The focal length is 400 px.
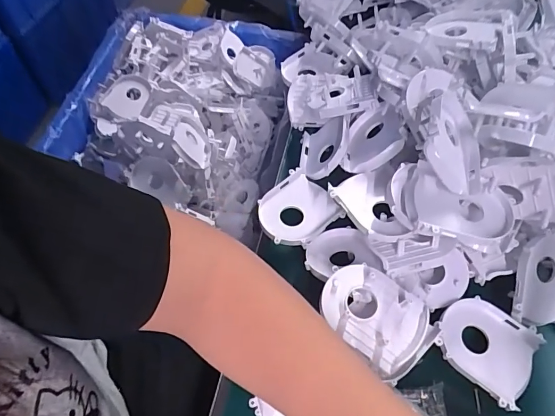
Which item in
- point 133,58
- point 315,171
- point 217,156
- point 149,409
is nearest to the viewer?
point 315,171

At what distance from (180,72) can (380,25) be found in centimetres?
43.6

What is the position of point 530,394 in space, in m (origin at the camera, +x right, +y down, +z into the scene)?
(0.211, 0.156, 0.321)

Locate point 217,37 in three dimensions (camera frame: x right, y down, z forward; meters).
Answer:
(-0.115, -0.332, 0.782)

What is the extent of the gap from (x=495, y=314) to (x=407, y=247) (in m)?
0.094

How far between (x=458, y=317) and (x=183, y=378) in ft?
0.999

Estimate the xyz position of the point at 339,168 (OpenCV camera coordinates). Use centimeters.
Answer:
(6.2, -3.9, 39.5)

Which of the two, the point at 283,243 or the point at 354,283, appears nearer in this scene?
the point at 354,283

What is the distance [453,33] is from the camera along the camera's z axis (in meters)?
0.418

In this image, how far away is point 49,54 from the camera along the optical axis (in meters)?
1.236

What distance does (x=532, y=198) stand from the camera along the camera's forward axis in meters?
0.310

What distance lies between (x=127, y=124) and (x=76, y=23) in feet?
3.178

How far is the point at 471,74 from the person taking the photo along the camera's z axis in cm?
42.9

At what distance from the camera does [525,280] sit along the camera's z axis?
1.086ft

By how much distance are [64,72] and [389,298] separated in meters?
1.304

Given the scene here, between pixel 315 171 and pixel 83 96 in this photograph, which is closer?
pixel 315 171

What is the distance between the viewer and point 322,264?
366 millimetres

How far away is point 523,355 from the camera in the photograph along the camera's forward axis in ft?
1.039

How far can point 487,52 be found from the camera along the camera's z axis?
0.392 metres

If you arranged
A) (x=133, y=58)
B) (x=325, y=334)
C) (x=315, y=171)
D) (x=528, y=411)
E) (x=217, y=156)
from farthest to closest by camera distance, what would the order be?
(x=133, y=58), (x=217, y=156), (x=315, y=171), (x=528, y=411), (x=325, y=334)

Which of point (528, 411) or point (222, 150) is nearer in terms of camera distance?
point (528, 411)

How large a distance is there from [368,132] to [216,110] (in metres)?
0.365

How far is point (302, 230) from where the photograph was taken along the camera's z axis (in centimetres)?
38.3
